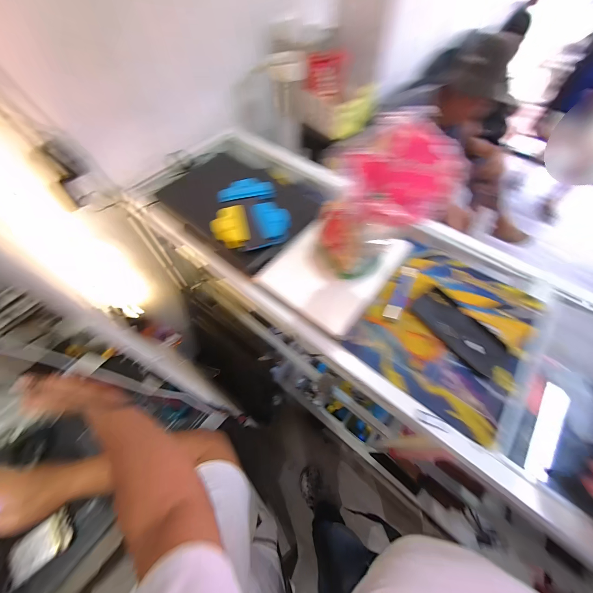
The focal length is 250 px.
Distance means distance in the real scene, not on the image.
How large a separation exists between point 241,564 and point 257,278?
0.471m

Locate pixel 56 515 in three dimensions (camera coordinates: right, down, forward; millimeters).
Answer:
(-489, 446, 517)

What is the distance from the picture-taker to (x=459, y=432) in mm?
360

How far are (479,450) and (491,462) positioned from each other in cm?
1.8

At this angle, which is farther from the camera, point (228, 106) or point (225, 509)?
point (228, 106)

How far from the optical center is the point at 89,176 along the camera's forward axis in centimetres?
56.6

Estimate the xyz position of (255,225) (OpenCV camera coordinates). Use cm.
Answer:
(-8.3, -14.4, 51.4)

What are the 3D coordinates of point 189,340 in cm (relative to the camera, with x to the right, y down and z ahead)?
(-47.2, 19.4, 111.4)

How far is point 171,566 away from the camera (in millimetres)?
225

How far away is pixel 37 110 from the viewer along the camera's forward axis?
44.2 centimetres

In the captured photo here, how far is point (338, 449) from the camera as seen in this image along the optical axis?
123.0cm

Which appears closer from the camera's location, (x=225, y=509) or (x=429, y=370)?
(x=429, y=370)

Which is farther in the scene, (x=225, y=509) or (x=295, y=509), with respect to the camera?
(x=295, y=509)

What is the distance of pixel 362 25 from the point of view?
76.0 centimetres

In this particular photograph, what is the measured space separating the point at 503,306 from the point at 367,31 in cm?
88.9

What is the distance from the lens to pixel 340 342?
0.429m

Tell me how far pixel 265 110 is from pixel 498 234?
166.1cm

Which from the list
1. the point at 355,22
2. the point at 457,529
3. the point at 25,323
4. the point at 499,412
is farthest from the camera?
the point at 457,529

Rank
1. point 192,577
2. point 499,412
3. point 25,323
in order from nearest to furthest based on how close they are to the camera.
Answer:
point 192,577 → point 25,323 → point 499,412

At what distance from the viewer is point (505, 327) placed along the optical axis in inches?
17.07

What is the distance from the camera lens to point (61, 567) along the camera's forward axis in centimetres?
47.9

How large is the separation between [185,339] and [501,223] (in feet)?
6.456

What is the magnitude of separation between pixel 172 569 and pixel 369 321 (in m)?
0.379
